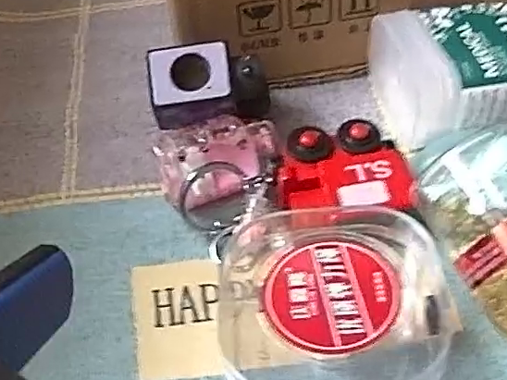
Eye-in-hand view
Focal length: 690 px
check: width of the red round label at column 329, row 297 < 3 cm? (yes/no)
no
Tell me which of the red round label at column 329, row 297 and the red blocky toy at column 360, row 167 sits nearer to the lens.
red round label
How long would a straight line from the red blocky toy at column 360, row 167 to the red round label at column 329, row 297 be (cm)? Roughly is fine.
7
